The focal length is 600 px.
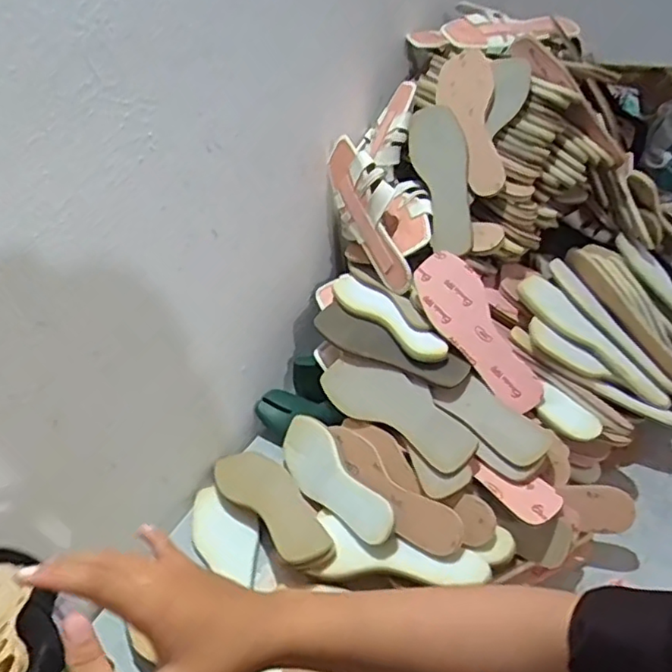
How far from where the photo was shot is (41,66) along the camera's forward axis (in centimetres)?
49.1

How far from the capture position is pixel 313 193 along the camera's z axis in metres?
0.91

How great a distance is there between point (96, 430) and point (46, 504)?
8.6cm

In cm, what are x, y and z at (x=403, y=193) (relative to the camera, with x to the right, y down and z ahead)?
(10.0, -21.1, 89.1)

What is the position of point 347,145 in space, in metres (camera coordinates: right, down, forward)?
(0.017, -0.270, 0.855)

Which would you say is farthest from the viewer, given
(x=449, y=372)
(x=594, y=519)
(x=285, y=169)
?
(x=285, y=169)

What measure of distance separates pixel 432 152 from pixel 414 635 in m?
0.65

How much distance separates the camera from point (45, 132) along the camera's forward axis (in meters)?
0.51

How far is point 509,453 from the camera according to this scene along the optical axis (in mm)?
689

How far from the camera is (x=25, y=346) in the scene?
1.789 ft

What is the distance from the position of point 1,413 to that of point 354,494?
38.8 cm

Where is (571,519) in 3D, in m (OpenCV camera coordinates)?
(0.255, 0.198, 0.654)

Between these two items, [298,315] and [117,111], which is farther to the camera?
[298,315]

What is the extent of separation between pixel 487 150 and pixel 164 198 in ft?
1.47

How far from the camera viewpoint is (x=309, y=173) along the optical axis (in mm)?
878

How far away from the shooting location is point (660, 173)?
3.830 feet

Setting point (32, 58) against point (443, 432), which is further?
point (443, 432)

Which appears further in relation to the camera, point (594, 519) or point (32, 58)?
point (594, 519)

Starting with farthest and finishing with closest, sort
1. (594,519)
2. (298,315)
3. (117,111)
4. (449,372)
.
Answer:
(298,315) > (449,372) > (594,519) > (117,111)

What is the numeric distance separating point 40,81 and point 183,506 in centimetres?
54.4

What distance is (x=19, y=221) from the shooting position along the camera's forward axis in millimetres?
512

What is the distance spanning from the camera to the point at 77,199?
557 mm

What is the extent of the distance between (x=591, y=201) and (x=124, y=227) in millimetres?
685
